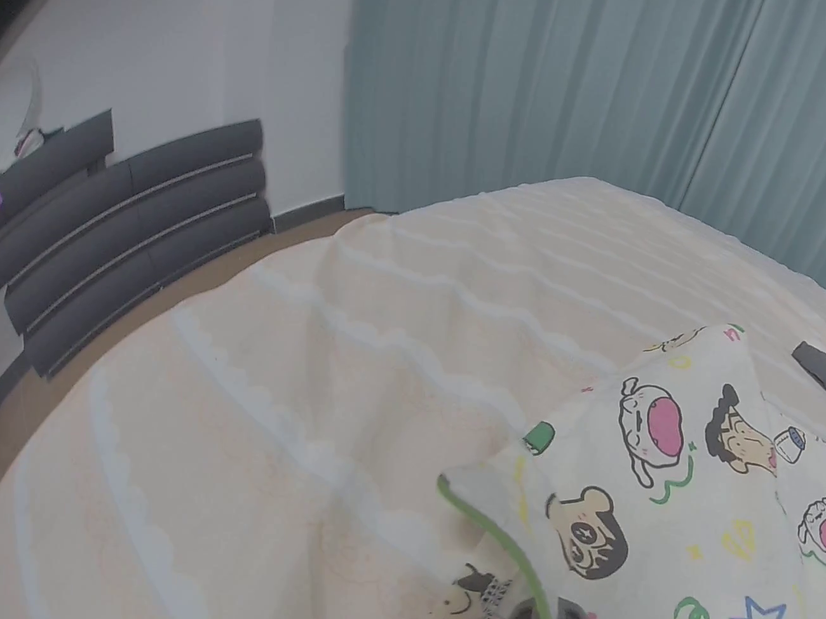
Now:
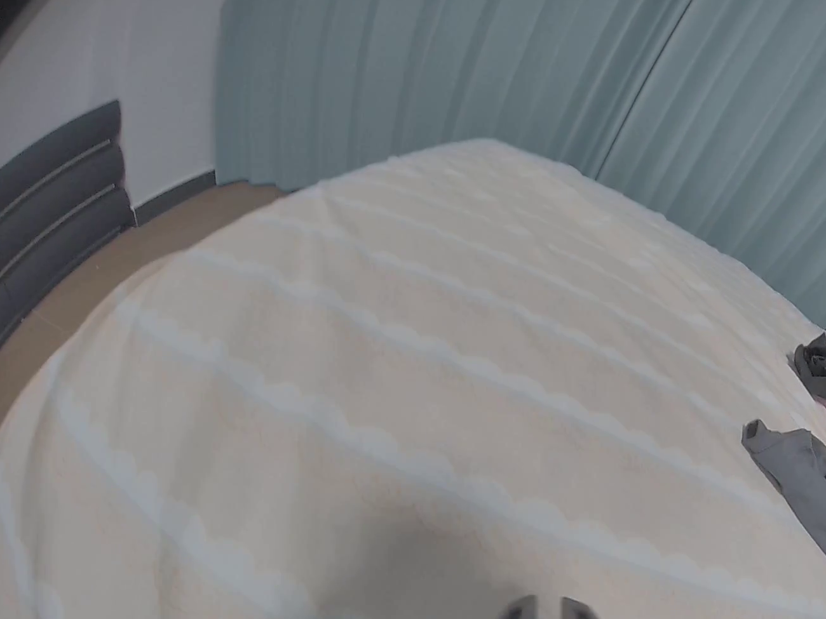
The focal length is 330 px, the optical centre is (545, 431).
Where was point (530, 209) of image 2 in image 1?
[631, 221]
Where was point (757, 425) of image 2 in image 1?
[803, 345]
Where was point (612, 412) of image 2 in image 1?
[695, 312]
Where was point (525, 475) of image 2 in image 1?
[647, 318]
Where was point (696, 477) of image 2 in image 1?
[754, 353]
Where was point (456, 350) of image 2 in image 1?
[601, 271]
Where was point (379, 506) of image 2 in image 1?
[573, 308]
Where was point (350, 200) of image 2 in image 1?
[511, 203]
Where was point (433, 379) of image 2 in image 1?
[592, 278]
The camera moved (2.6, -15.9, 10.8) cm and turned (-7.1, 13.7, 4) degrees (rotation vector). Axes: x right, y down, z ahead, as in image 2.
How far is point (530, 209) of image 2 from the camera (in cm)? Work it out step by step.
Same point in image 1: (631, 221)
Lens distortion: too large to triangulate
Estimated depth ≈ 40.4 cm
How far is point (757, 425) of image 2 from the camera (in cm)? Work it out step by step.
Same point in image 1: (803, 345)
Lens distortion: too large to triangulate
Estimated depth ≈ 26.2 cm
